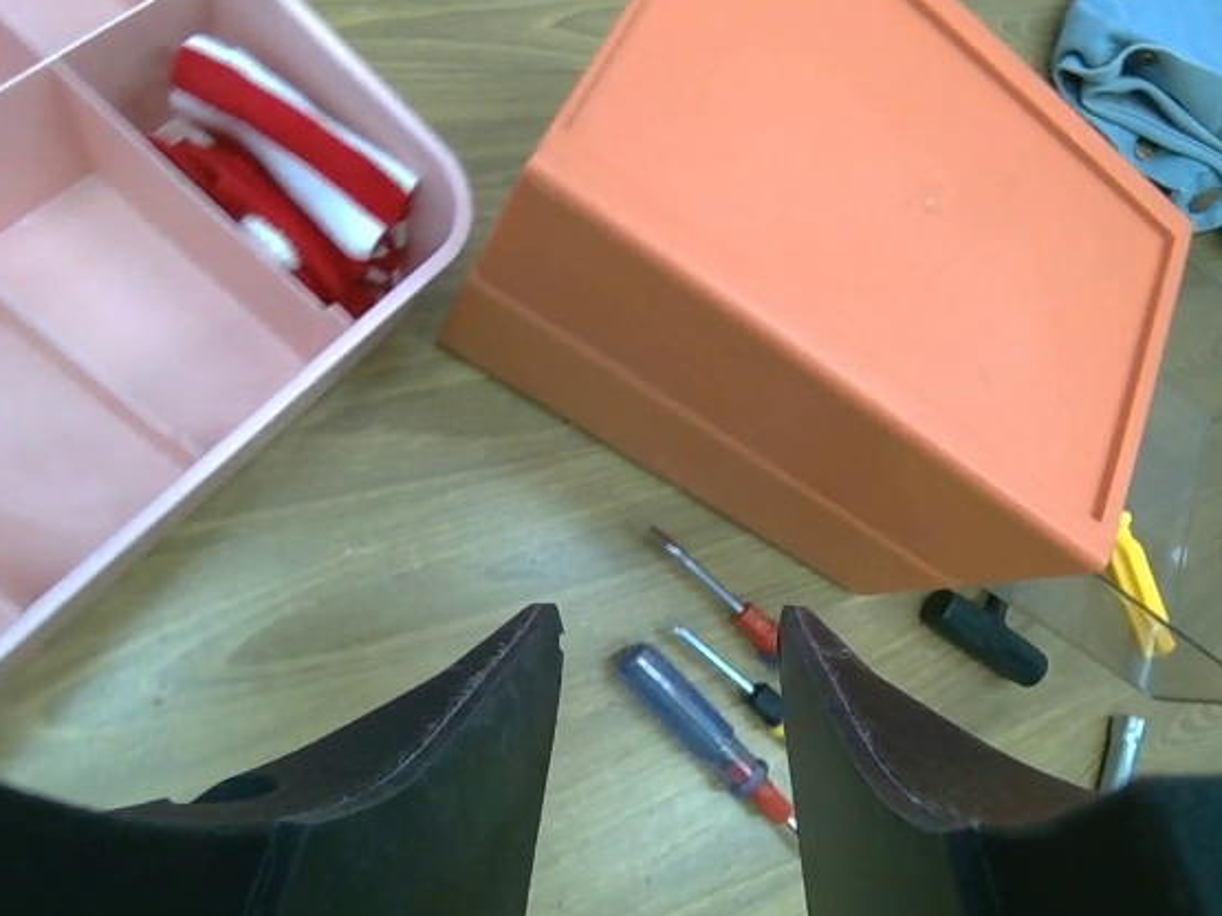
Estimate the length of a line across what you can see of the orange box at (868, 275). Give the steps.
Actual size ≈ 21.0 cm
Opposite edges: (727, 512), (1007, 46)
Size in the image = √((1007 − 727)² + (512 − 46)²) = 544 px
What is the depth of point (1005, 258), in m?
0.303
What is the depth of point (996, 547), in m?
0.313
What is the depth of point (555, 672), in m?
0.143
